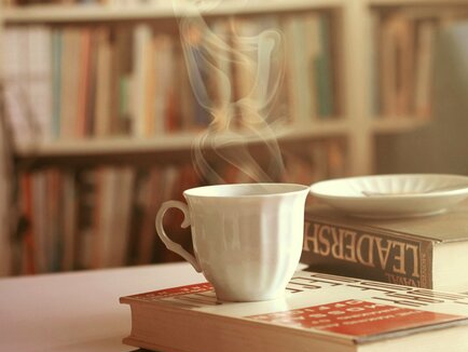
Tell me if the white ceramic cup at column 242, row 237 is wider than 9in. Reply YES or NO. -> NO
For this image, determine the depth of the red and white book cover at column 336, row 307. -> 37in
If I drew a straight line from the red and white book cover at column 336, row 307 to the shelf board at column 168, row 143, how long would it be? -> 88in
